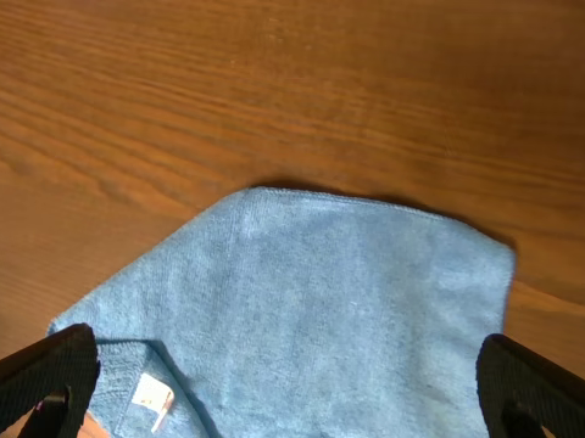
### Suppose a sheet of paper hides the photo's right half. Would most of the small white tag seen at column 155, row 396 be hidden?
no

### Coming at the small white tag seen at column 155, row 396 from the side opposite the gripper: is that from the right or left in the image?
left

